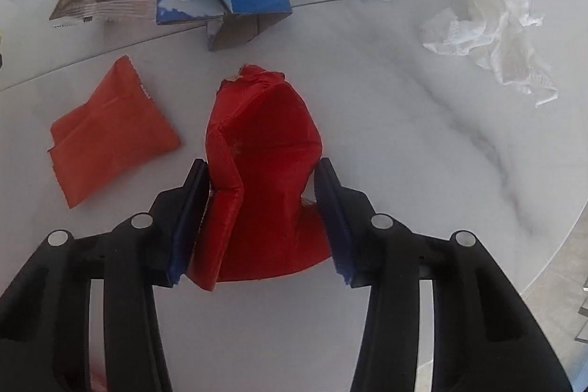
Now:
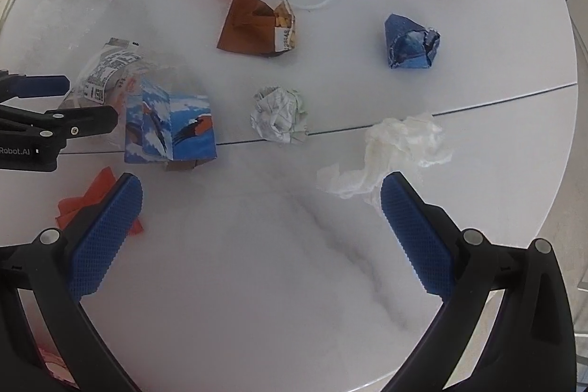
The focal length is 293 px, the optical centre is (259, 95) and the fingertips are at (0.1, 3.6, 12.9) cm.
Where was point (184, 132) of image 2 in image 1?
out of view
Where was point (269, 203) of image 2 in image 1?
[369, 72]
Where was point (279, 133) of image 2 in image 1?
out of view
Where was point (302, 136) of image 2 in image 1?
out of view
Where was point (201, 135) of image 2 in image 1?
out of view
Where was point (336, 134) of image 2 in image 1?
out of view
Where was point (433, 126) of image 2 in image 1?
out of view
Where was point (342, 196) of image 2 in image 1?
[459, 53]
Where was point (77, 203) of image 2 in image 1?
[77, 116]
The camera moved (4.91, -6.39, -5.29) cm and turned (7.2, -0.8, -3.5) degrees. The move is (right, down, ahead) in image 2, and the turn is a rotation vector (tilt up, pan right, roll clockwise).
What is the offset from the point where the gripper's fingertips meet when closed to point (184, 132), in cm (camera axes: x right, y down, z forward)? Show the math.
Same point in image 1: out of view, so can't triangulate
Depth by eye ≈ 19.5 cm
Right of the camera ≈ -5.2 cm
Down from the camera ≈ 2.6 cm
Offset = (right, down, depth) − fingertips = (-5.2, 2.6, 19.5) − (0.1, 3.6, 12.9) = (-5.3, -1.0, 6.6) cm
Between the fingers? no
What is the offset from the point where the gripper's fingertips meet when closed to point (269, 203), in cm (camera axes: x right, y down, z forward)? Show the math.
Same point in image 1: (369, 72)
Lens distortion: small
Without the rotation = (369, 72) rotated by (-7.2, 0.8, 3.5) degrees = (374, 116)
Shift in x = 374 − 269 = 105 px
Pixels from centre = 374 − 259 = 115 px
Depth = (focal length × move right − pixels from centre × move ahead) ÷ shift = (293 × 4.91 − 115 × (-5.29)) ÷ 105 = (1438.63 − (-608.35)) ÷ 105 = 2046.98 ÷ 105 = 19.5 cm
Right of the camera ≈ 0.7 cm
Down from the camera ≈ 7.5 cm
Offset = (right, down, depth) − fingertips = (0.7, 7.5, 19.5) − (0.1, 3.6, 12.9) = (0.6, 3.9, 6.6) cm
Between the fingers? no
